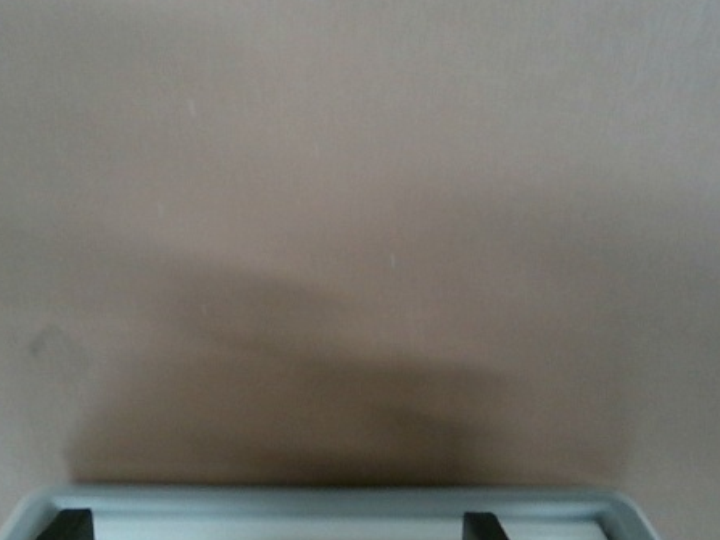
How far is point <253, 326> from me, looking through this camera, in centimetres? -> roughly 26.2 cm
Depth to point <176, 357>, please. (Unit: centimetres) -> roughly 26.7 cm
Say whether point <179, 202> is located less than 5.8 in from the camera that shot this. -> no
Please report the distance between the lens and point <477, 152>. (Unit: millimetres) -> roughly 236 mm
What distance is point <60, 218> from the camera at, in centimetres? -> roughly 24.3 cm
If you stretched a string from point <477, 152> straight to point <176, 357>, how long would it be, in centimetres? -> roughly 15.1 cm
